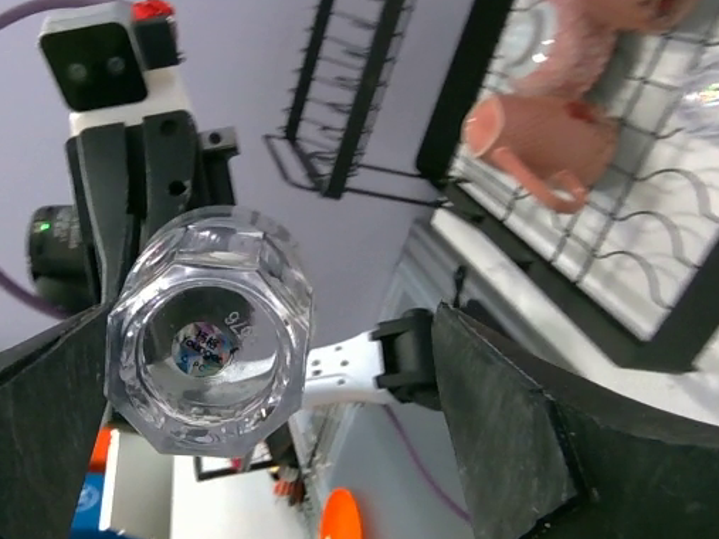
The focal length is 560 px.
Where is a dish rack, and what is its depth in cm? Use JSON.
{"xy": [638, 265], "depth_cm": 45.3}
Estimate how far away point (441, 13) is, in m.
0.700
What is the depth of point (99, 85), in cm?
25.8
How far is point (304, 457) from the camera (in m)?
1.118
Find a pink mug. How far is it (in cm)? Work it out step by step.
Location: (553, 143)
Opposite edges: (486, 99), (600, 176)
Size in pixels = sqrt((600 - 486)^2 + (176 - 99)^2) = 138 px
Actual size: about 11.9 cm
Distance = focal length * actual size / size in pixels = 560 * 11.9 / 138 = 48.3 cm
